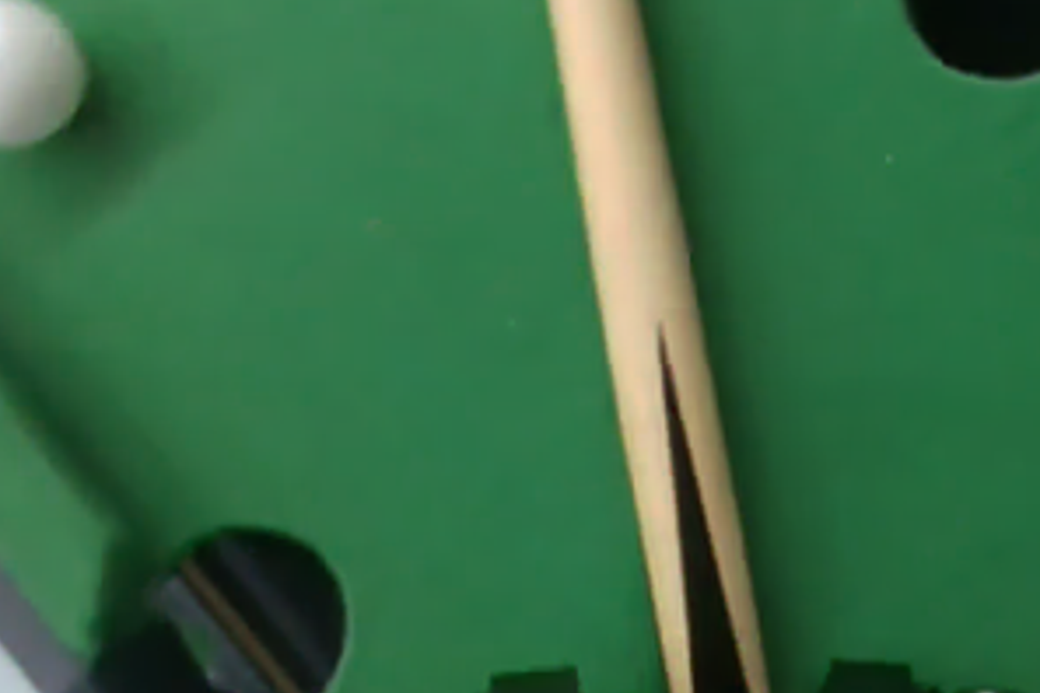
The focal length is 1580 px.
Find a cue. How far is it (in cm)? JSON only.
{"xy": [635, 232], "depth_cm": 26.1}
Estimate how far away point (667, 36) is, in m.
0.274
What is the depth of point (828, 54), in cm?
27.1
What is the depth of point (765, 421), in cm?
27.0
